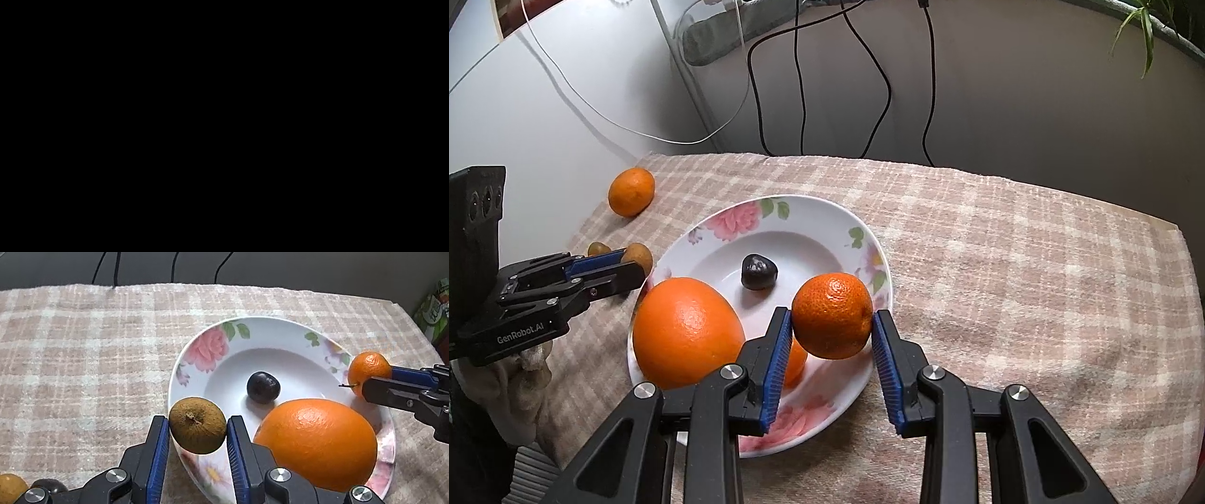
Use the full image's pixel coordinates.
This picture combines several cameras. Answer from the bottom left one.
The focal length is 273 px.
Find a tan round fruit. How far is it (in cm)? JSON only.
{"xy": [6, 491], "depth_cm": 10.7}
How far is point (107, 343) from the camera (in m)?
0.22
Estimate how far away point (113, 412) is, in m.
0.18
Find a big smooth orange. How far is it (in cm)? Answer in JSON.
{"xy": [316, 443], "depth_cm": 11.9}
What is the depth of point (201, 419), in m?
0.11
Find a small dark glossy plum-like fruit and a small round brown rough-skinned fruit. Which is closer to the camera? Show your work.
Small dark glossy plum-like fruit: at (263, 386), depth ≈ 19.0 cm
Small round brown rough-skinned fruit: at (197, 425), depth ≈ 11.3 cm
Comparison: 11.3 < 19.0
Closer to the camera: small round brown rough-skinned fruit
